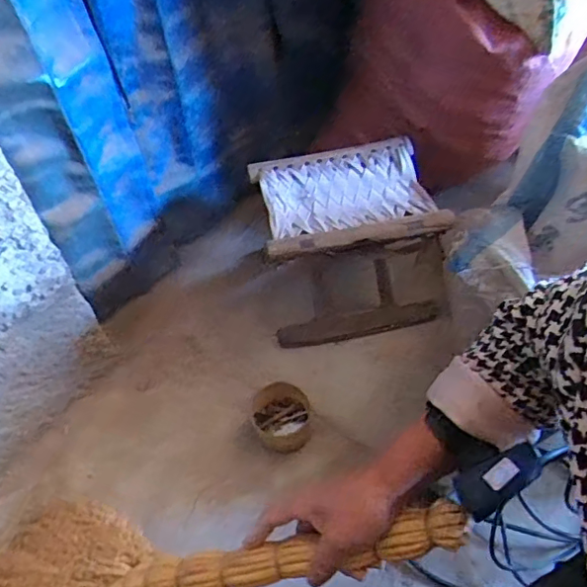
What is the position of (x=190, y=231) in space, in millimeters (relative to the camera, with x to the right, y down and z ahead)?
(-186, -111, 1003)

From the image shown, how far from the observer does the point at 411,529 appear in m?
0.45

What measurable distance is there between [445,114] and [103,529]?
756mm

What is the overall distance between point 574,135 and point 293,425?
20.17 inches

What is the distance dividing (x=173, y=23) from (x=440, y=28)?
1.312 feet

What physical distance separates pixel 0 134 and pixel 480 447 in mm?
646

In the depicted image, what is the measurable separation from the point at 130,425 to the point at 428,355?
0.51 m

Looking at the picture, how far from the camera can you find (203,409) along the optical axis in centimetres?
88.8

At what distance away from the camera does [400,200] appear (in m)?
0.81

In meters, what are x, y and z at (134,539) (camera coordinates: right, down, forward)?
(-0.171, 0.265, 0.600)

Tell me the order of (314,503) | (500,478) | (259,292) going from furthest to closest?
(259,292)
(314,503)
(500,478)

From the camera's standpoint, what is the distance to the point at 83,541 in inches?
25.26

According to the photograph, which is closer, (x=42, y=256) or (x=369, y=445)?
(x=42, y=256)

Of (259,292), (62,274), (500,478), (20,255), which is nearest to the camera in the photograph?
(500,478)

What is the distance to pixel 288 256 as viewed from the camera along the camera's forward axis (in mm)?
766

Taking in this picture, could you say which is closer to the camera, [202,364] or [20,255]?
[20,255]

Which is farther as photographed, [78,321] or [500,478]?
[78,321]

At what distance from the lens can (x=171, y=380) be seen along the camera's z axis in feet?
2.95

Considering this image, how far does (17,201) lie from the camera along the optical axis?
2.135 ft

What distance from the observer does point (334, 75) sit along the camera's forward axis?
101.6 centimetres

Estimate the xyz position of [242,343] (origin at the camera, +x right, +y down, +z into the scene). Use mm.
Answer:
(-85, 84, 932)

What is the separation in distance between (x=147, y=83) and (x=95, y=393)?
0.49 meters

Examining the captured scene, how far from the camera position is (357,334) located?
0.92m
